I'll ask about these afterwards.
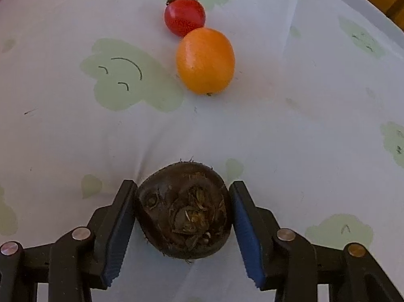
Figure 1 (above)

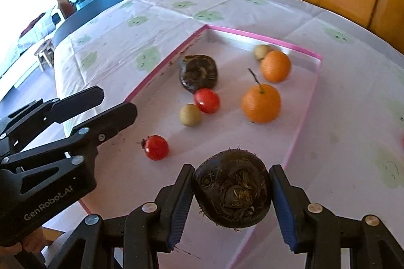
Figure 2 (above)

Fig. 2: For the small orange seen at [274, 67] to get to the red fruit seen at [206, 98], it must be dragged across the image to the left.
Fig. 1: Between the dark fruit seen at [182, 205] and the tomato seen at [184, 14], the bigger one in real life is the dark fruit.
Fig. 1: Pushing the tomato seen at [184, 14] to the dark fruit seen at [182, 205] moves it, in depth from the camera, closer
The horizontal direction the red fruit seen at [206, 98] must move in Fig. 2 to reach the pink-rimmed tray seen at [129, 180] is left.
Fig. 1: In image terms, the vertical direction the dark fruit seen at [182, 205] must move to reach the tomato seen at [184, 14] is up.
